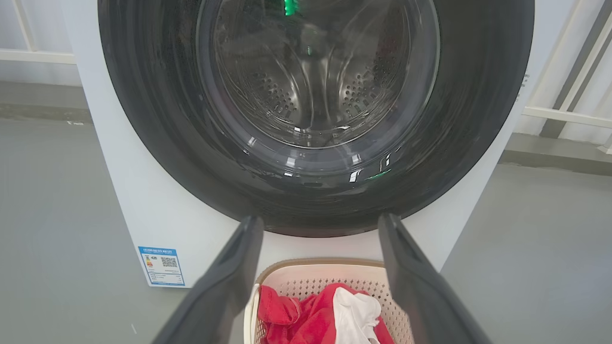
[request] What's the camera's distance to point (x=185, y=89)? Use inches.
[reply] 15.2 inches.
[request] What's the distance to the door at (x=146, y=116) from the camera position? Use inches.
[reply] 15.0 inches.
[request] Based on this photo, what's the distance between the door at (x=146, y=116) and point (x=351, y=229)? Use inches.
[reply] 13.1 inches.
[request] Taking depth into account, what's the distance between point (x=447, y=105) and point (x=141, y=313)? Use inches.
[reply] 26.4 inches.
